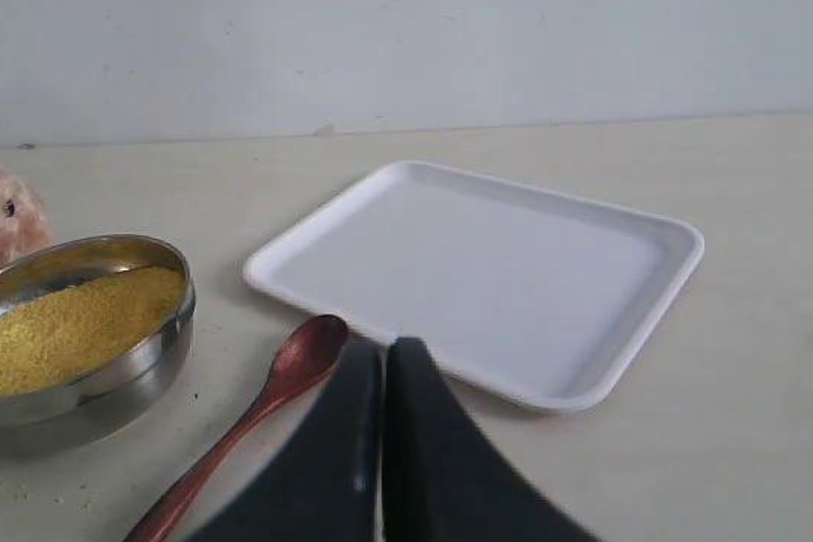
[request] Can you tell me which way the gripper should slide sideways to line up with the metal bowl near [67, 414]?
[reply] left
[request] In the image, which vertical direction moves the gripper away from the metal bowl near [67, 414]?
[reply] up
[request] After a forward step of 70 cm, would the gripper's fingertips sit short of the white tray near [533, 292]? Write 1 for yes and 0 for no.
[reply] 0
